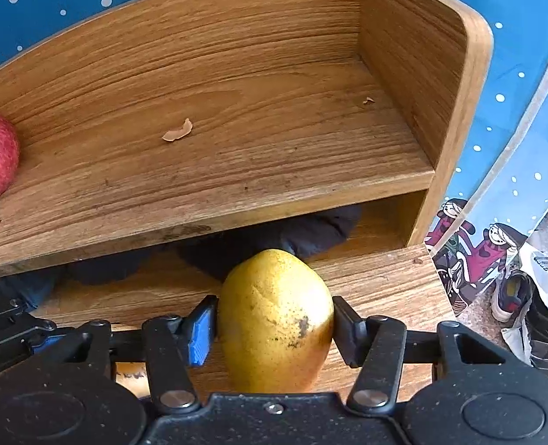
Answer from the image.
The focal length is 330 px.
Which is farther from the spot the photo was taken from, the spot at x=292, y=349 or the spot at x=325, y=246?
spot at x=325, y=246
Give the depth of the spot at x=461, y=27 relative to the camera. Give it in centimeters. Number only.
8.4
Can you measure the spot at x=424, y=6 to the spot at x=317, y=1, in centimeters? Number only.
8.0
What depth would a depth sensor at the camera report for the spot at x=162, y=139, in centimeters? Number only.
16.6
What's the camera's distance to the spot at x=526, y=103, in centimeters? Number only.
17.7
